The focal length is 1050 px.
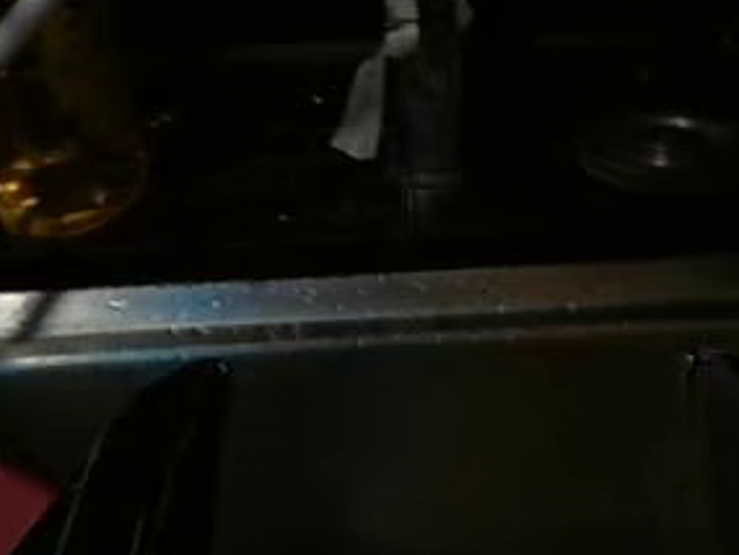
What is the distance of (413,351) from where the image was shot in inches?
15.65

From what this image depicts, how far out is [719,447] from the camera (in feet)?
0.33

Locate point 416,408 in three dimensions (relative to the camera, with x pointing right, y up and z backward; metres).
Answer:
(0.018, -0.050, -0.405)

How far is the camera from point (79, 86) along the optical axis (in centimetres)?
40.6

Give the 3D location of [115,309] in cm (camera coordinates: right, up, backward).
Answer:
(-9.8, -1.2, -40.9)

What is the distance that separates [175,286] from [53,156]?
7.1cm

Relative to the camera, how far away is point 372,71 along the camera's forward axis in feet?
1.32

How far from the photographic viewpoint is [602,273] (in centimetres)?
40.9

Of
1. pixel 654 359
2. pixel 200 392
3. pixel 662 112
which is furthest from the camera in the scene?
pixel 662 112

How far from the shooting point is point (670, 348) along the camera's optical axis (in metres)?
0.40

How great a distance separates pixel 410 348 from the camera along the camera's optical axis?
15.64 inches

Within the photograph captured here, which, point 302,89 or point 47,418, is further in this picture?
point 302,89

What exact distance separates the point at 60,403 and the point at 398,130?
0.17 metres

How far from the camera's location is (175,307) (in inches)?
16.05

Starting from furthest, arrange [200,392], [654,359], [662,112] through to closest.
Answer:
[662,112], [654,359], [200,392]

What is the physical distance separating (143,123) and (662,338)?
0.781 feet

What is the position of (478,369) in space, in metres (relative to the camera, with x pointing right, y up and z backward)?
(0.042, -0.035, -0.400)

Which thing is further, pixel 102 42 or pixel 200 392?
pixel 102 42

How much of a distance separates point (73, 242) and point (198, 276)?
5.8 centimetres

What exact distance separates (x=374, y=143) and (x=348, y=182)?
44 millimetres

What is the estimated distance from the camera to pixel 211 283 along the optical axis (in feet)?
1.36

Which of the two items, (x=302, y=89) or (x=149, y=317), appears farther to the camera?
(x=302, y=89)

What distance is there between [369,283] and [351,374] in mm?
37
